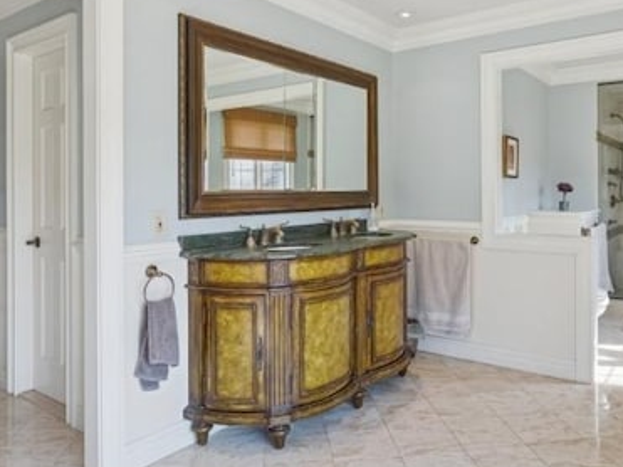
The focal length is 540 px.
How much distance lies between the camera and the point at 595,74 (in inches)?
207

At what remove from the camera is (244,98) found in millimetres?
3108

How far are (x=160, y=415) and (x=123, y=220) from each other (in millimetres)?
954

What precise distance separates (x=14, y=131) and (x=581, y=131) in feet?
17.0

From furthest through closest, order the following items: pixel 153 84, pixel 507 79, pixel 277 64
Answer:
pixel 507 79, pixel 277 64, pixel 153 84

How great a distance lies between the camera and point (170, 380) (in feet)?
9.07

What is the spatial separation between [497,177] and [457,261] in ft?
2.22

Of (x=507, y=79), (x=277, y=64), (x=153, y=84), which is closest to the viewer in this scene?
(x=153, y=84)

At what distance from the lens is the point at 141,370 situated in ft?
8.50

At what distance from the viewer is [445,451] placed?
2.65 m

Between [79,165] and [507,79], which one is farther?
[507,79]

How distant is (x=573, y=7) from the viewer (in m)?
3.28

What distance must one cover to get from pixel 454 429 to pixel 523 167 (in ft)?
10.2

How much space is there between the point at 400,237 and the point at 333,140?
85cm

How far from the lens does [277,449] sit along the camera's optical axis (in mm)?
2757

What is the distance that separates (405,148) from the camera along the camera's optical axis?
4.22m

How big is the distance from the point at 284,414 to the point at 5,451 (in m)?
1.38

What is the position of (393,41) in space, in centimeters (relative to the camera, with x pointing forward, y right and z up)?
(414, 65, 151)

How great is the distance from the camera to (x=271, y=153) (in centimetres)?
330

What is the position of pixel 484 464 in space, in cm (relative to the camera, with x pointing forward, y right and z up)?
(251, 80, -106)

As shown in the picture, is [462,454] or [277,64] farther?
[277,64]

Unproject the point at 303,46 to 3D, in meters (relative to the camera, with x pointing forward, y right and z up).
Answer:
(3.42, -0.05, 1.20)
